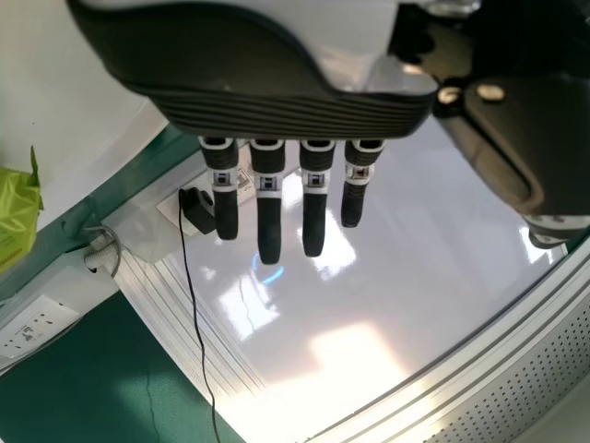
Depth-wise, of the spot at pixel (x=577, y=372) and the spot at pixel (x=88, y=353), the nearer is the spot at pixel (x=88, y=353).
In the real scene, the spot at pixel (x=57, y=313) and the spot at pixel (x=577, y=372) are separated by 105.5 centimetres, point to point.
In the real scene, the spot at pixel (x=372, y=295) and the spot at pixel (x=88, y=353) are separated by 50.5 centimetres, point to point.
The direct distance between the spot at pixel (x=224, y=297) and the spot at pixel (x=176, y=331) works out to 10.6 centimetres.
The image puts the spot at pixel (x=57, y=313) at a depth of 49.0 centimetres.
